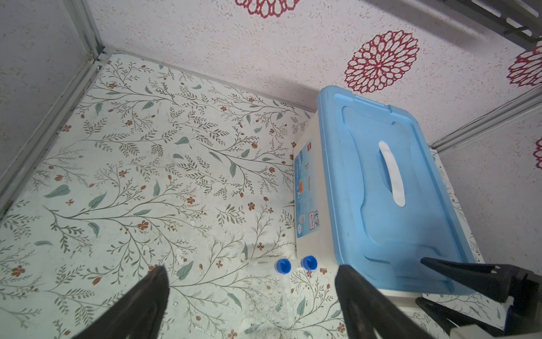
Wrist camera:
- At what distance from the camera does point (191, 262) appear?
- 34.2 cm
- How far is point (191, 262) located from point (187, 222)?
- 6.8 cm
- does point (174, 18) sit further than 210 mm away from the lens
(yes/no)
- yes
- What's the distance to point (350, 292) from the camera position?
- 8.2 cm
